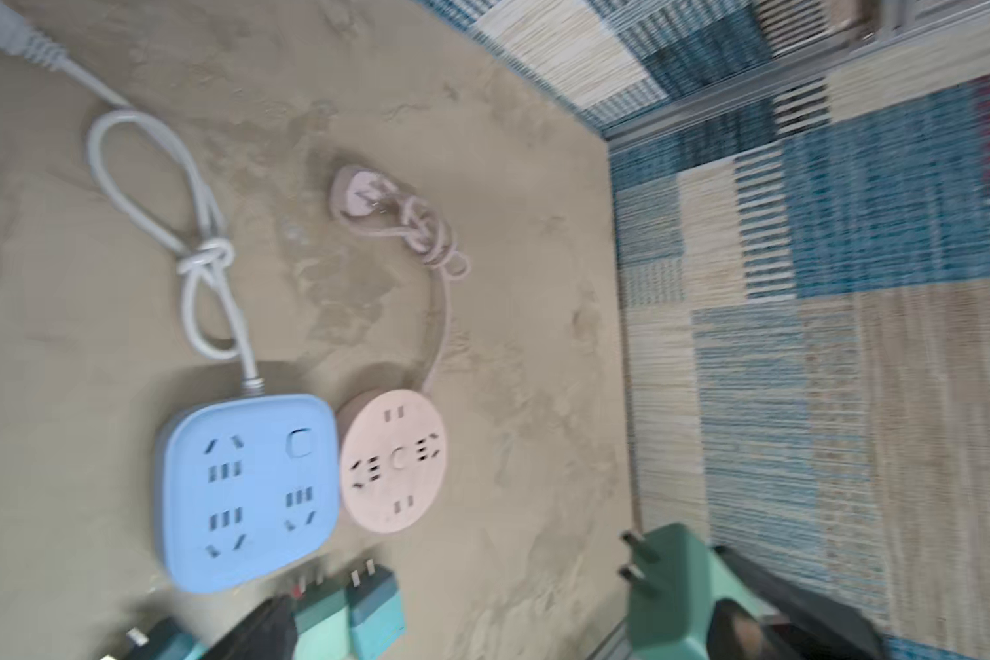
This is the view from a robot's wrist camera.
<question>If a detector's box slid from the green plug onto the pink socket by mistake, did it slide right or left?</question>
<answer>left</answer>
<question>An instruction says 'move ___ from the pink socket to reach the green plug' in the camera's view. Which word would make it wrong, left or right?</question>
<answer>left</answer>
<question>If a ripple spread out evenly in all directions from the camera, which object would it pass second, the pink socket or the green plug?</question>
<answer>the pink socket</answer>
